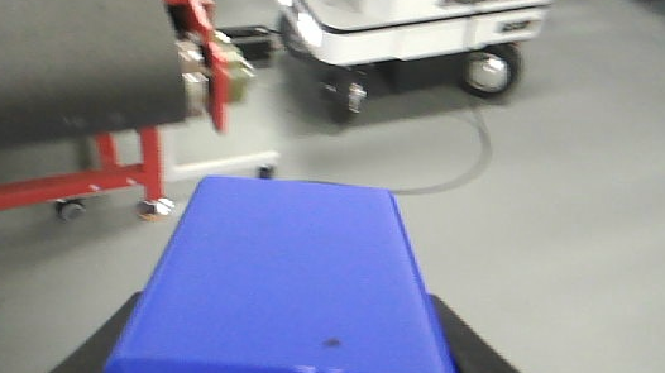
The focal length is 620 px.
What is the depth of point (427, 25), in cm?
173.7
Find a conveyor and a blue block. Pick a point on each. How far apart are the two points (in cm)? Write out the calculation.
Conveyor: at (10, 14), depth: about 64.7 cm
Blue block: at (286, 317), depth: about 9.3 cm
Gap in the image plane: about 34.1 cm
Depth gap = 64.7 - 9.3 = 55.4 cm
Total distance = sqrt(gap in the image plane^2 + depth gap^2) = sqrt(34.1^2 + 55.4^2) = 65.1 cm
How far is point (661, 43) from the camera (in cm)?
241.3
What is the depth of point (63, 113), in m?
0.592
